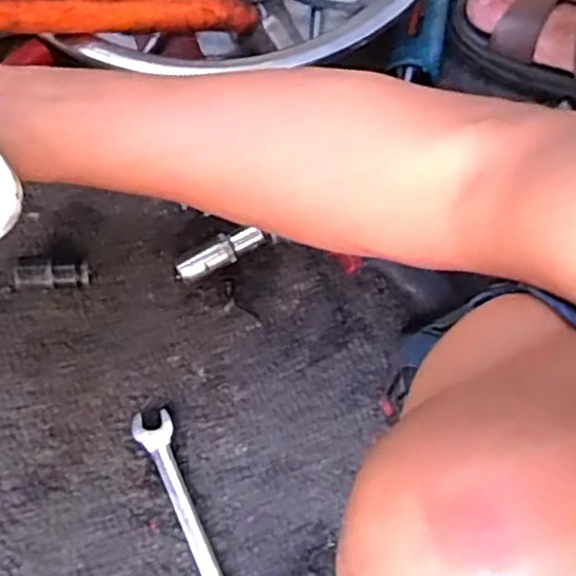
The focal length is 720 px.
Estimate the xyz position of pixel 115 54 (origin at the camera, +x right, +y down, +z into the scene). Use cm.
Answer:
(-12.7, -17.0, 52.4)

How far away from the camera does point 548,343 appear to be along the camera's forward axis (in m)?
0.248

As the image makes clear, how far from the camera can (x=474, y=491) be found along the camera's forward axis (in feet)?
0.621

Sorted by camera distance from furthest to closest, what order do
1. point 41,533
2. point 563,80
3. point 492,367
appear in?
1. point 563,80
2. point 41,533
3. point 492,367

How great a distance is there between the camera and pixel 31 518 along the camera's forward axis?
56.6 cm

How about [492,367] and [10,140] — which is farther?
[10,140]

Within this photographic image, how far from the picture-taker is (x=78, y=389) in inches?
23.52

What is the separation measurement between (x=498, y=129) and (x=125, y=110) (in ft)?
0.571

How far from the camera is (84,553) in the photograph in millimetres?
562

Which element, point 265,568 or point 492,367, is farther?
point 265,568

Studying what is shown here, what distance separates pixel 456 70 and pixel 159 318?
0.359 m

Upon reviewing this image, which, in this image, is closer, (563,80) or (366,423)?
(366,423)

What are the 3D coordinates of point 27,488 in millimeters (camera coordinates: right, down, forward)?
(-213, 165, 572)

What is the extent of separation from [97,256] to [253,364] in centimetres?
16.6

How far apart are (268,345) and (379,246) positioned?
0.953 feet

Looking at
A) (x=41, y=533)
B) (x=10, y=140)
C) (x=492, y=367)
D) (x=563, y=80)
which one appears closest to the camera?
(x=492, y=367)

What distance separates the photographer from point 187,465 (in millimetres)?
585

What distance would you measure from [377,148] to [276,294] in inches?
12.45

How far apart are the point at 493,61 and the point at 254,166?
420 mm

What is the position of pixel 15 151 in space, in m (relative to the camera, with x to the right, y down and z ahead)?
(-0.134, -0.067, 0.347)

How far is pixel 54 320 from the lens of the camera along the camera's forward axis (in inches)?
24.08

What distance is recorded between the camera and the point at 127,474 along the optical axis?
581mm

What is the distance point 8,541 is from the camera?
561mm
